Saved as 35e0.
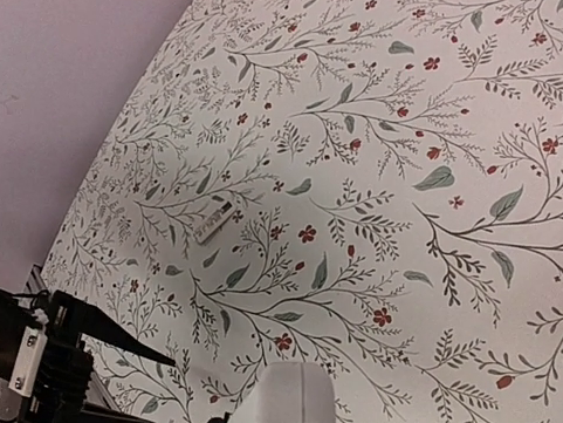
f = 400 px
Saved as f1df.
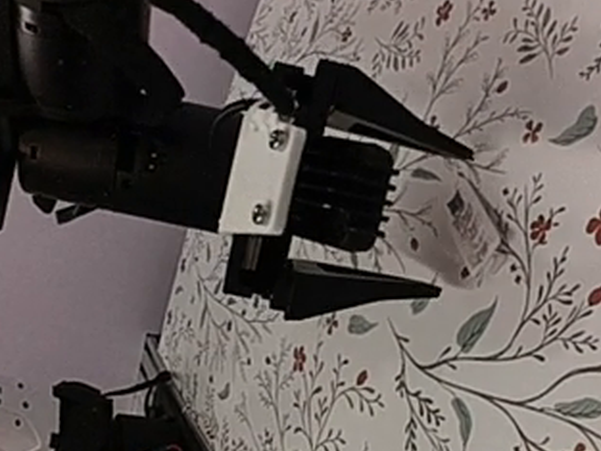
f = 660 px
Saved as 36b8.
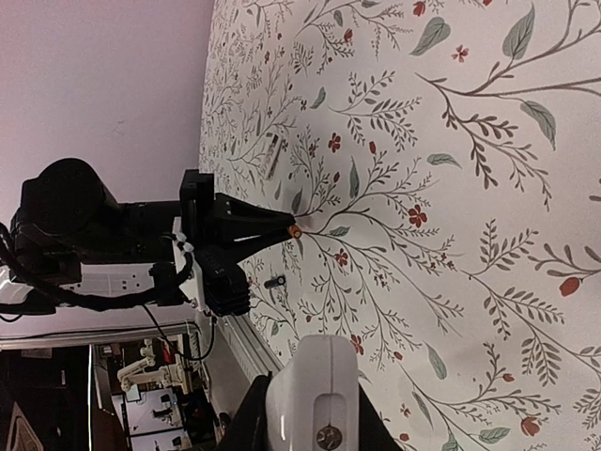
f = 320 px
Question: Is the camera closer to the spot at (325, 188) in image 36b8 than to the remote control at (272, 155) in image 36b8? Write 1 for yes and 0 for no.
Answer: 1

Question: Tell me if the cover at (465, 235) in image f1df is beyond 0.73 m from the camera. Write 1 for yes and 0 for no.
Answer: 0

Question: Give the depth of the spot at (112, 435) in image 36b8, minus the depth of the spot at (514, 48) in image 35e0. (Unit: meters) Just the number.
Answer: 2.877

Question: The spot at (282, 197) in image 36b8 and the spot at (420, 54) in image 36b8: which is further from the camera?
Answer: spot at (282, 197) in image 36b8

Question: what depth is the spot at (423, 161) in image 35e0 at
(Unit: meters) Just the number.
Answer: 0.312

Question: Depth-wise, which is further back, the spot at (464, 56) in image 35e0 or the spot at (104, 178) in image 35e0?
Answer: spot at (104, 178) in image 35e0

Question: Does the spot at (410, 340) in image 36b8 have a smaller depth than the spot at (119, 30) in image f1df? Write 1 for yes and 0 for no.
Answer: 1

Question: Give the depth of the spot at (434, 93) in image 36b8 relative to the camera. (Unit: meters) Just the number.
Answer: 0.169

